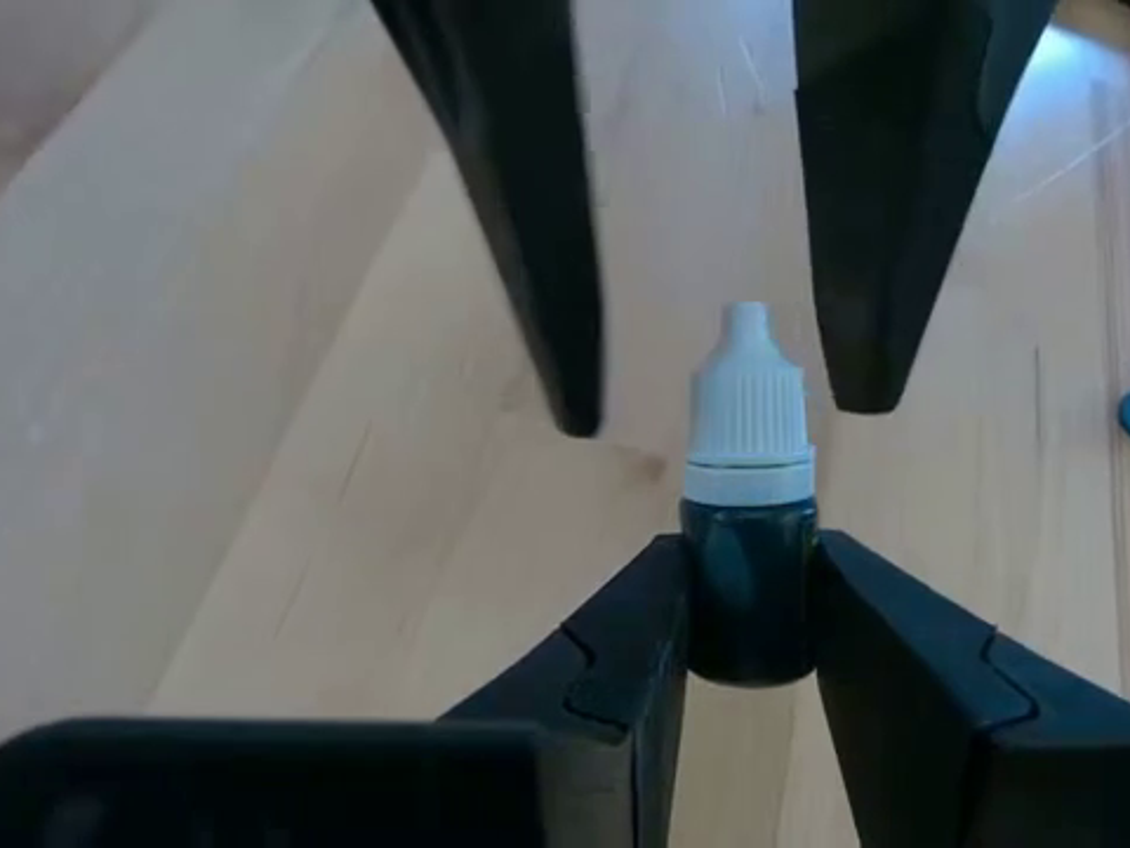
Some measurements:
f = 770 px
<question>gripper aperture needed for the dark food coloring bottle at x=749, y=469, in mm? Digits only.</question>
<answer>17</answer>
